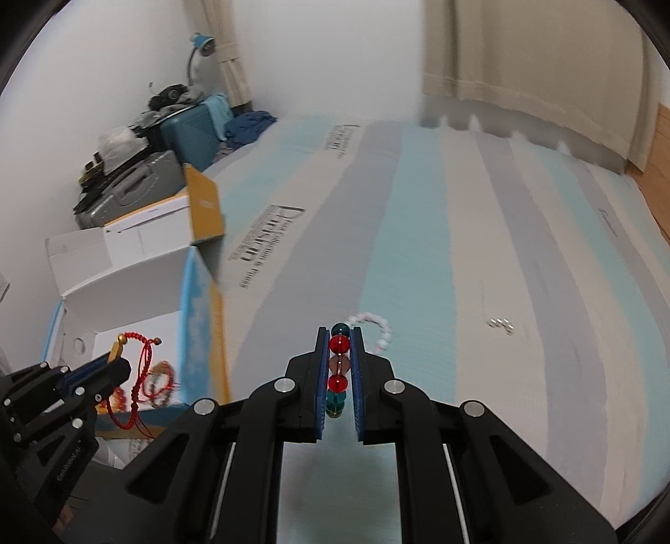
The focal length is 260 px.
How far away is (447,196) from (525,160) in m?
0.495

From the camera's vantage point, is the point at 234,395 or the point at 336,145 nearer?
the point at 234,395

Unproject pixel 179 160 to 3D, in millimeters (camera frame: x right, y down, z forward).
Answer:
(-657, -454, 826)

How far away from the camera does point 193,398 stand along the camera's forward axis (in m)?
0.193

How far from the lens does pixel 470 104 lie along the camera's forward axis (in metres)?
0.838

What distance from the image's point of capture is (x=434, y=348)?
32.2cm

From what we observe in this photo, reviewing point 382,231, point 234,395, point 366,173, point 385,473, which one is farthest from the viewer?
point 366,173

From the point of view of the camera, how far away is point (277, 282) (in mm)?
425

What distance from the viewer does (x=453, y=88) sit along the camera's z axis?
0.718m

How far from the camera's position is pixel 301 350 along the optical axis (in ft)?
1.102

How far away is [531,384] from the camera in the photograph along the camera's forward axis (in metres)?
0.259

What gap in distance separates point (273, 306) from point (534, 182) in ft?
2.802

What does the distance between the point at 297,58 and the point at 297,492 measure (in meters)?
1.378

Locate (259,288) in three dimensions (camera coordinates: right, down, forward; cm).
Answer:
(-13.8, 2.7, 41.6)

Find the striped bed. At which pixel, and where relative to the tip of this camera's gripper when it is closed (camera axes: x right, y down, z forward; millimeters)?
[460,293], offset (190, -4, 255)

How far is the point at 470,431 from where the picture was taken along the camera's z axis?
0.052 m

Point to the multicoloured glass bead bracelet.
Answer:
(338, 364)

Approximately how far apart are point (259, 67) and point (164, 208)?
933mm

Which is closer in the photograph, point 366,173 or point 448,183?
point 448,183
